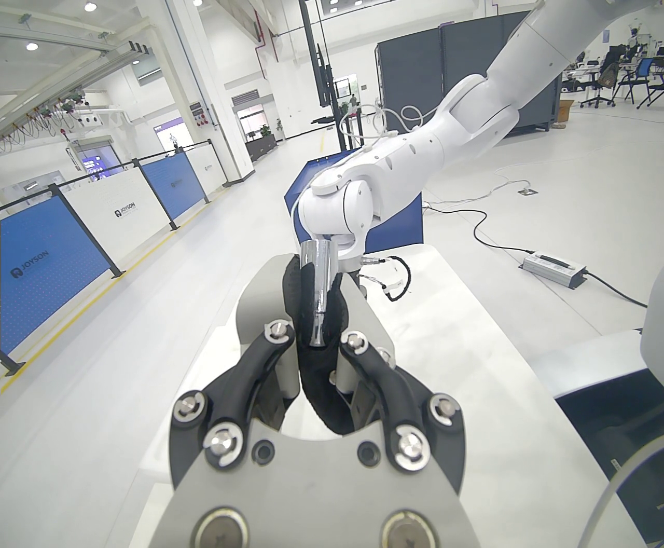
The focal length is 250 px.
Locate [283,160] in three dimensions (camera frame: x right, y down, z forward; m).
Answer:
(-0.962, -3.312, 6.913)

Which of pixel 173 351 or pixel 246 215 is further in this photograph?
pixel 246 215

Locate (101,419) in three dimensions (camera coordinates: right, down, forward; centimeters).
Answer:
(-116.9, 76.2, 125.9)

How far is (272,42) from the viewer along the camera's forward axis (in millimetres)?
5814

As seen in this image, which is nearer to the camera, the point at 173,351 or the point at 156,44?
the point at 173,351

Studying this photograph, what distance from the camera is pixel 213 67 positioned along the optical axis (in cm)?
516.0

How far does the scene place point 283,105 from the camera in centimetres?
643.6

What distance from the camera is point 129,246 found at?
3282 mm

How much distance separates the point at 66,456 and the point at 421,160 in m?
1.929

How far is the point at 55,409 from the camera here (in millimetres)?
1394

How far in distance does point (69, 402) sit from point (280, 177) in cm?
503.9

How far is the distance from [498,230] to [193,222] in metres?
4.256

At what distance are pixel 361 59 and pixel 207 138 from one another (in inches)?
156.22

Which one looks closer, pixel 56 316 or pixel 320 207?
pixel 320 207

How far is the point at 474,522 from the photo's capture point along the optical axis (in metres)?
0.242

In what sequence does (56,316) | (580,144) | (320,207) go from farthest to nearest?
(580,144)
(56,316)
(320,207)

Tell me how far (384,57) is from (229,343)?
3798mm

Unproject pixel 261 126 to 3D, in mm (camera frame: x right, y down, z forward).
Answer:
(-1580, -4293, 6879)

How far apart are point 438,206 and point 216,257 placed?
2314 mm

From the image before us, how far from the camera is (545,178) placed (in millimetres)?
2210

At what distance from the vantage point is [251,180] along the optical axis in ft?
19.890

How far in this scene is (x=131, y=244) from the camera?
3316 mm

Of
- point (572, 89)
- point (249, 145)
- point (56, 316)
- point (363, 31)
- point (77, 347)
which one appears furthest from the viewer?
point (249, 145)
